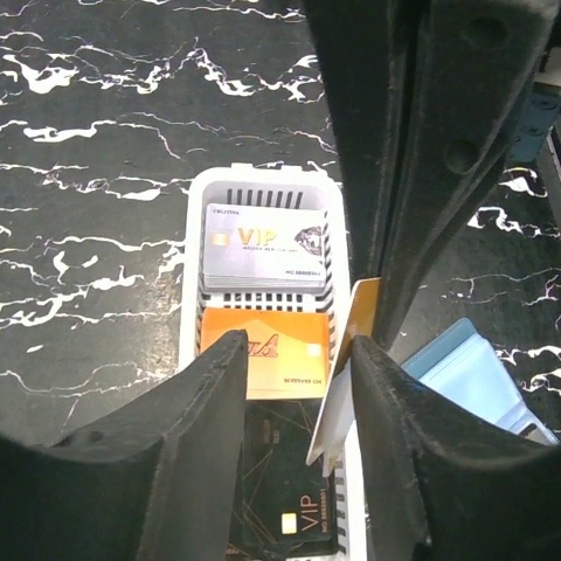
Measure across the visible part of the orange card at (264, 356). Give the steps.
Physical size ≈ 5.9 cm
Edge pixels: (262, 398), (267, 311)
Apparent size = sqrt((267 - 262)^2 + (398 - 311)^2) = 87 px
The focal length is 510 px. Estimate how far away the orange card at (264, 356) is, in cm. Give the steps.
Distance from the camera = focal length * physical size / apparent size = 510 * 5.9 / 87 = 34.6 cm
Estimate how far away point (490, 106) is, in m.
0.109
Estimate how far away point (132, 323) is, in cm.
34.9
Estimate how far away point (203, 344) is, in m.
0.334
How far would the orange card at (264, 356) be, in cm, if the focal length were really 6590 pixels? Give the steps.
Distance from the camera = focal length * physical size / apparent size = 6590 * 5.9 / 87 = 446.9 cm
